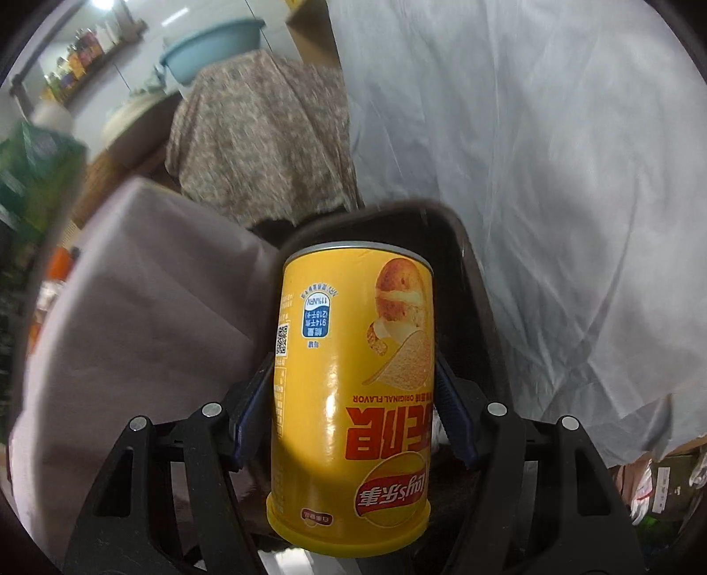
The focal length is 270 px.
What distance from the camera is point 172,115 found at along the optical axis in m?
0.527

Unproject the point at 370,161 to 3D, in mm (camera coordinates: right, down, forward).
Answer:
(36, -270, 548)

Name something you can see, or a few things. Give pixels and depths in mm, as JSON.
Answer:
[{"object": "can", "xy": [353, 389], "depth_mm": 79}, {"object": "bin", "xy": [468, 283], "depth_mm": 211}]

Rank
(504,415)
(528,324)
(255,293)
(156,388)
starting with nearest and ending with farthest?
(504,415), (156,388), (528,324), (255,293)

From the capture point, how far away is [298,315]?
92 millimetres

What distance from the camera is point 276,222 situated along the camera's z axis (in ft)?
2.814

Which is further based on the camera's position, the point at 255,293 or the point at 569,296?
the point at 255,293

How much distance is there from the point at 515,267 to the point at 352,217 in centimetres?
18.8

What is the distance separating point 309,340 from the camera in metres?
0.087

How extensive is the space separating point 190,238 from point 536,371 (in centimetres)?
42.4

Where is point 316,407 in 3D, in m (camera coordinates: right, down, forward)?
(-0.012, 0.038, 0.079)

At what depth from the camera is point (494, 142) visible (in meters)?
0.179

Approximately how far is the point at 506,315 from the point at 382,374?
241 mm

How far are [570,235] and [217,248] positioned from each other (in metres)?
0.380

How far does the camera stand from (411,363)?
0.282 feet

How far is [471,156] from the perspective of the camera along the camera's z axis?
0.225 meters

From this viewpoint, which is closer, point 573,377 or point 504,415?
point 504,415

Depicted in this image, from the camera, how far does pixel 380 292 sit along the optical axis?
0.292ft
